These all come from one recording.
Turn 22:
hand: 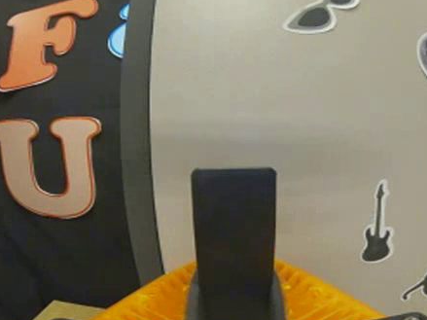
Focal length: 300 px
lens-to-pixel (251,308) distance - 4.7 in.
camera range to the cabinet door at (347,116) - 5.9 in.
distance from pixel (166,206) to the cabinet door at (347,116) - 4.5 in.
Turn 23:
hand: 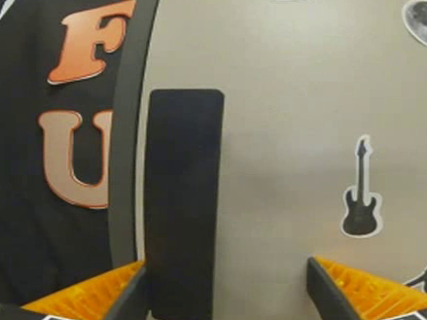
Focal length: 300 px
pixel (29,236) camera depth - 33.2 in.
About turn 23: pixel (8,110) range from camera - 31.0 in.
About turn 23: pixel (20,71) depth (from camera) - 31.0 in.
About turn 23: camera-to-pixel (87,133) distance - 29.0 in.
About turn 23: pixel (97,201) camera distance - 28.9 in.
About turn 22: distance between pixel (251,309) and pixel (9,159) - 26.3 in.
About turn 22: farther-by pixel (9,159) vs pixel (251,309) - 17.3 in.
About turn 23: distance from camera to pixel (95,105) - 29.3 in.
